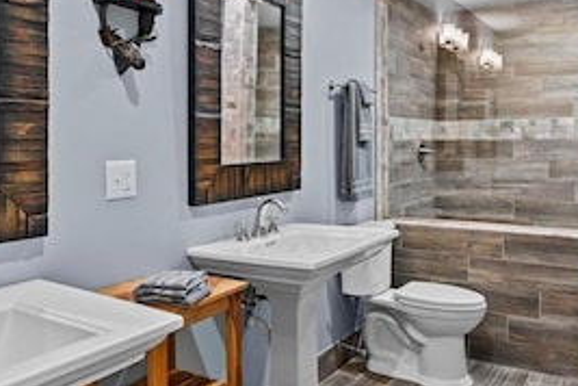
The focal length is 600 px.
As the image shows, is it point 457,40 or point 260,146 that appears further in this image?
point 457,40

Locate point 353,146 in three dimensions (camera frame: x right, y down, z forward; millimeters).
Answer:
(342, -250, 3143)

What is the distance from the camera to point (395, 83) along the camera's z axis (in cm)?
376

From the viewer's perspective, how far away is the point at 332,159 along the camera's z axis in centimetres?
313

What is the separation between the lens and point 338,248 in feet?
8.03

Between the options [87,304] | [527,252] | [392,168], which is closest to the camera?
[87,304]

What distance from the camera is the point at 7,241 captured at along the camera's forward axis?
1.58 metres

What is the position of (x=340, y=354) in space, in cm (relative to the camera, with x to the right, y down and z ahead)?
(28, 86, 325)

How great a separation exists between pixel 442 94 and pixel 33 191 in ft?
10.2

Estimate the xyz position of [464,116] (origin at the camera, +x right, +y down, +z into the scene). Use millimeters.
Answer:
(1215, -540, 4141)

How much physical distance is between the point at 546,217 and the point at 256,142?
6.86ft

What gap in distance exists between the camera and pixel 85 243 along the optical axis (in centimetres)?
180

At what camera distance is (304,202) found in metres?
2.91

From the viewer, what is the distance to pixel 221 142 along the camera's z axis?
2.33m

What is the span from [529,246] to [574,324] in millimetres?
434

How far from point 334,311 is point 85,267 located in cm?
169

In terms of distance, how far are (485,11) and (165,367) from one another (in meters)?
3.23

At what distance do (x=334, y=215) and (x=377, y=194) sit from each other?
52 centimetres

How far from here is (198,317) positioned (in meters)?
1.77

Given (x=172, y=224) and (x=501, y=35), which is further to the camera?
(x=501, y=35)

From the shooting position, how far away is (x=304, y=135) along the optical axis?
114 inches

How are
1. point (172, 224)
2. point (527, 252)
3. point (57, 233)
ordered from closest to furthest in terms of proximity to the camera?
point (57, 233)
point (172, 224)
point (527, 252)

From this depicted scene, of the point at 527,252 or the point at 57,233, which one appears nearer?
the point at 57,233
